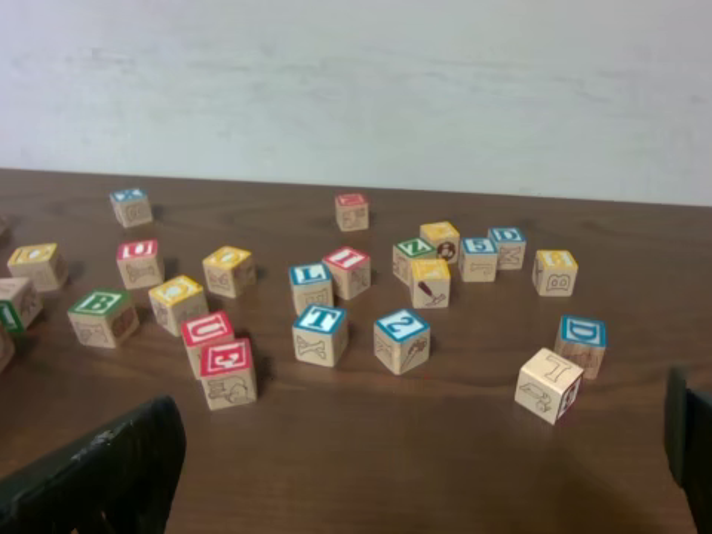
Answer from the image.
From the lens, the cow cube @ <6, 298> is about 35 centimetres away.
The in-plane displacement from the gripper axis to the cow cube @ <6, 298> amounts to 30 centimetres left and 10 centimetres down.
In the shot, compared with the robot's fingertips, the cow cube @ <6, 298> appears higher.
